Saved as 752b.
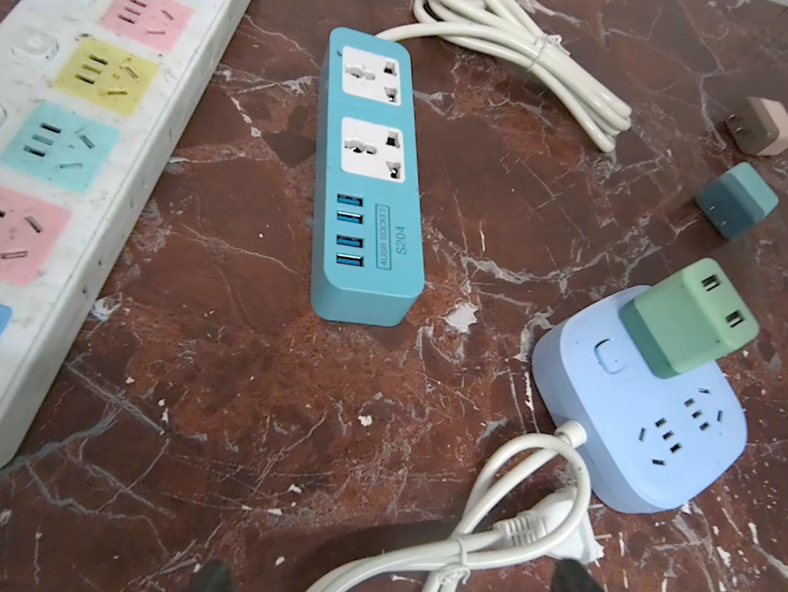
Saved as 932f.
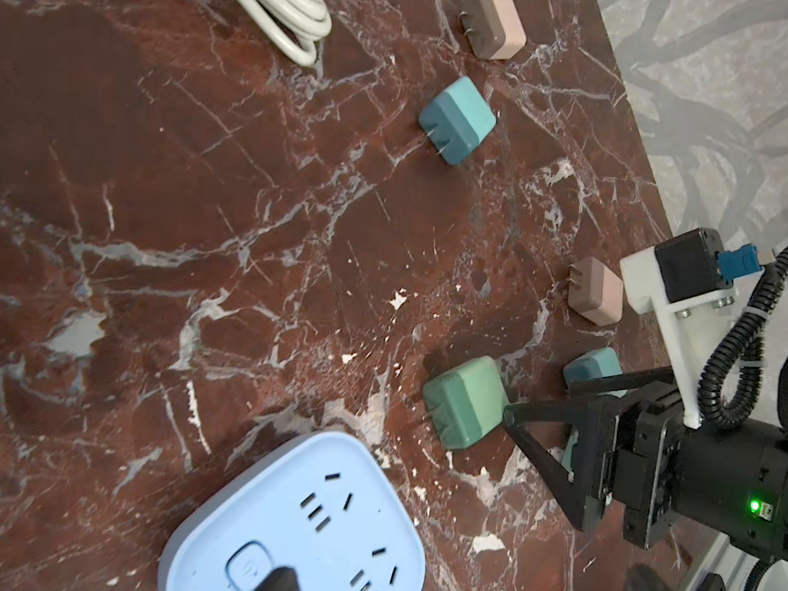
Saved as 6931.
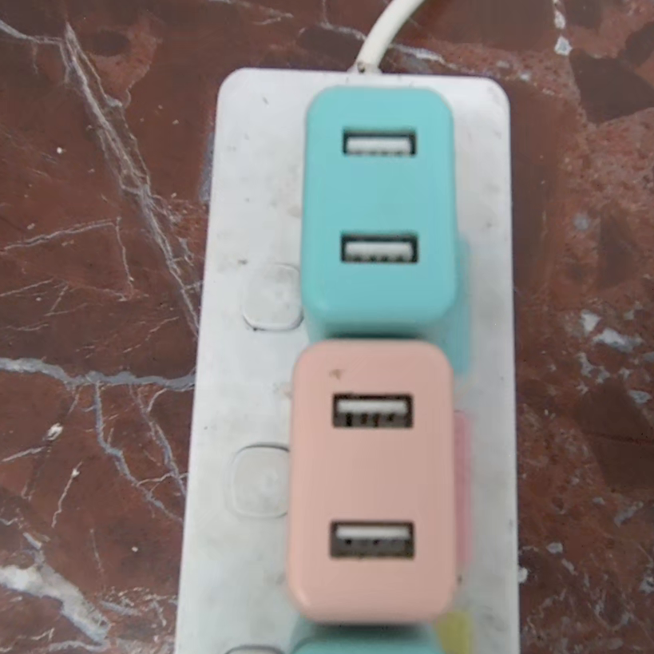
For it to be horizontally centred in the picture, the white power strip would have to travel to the right.
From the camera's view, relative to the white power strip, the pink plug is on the right.
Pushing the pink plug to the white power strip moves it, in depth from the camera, farther
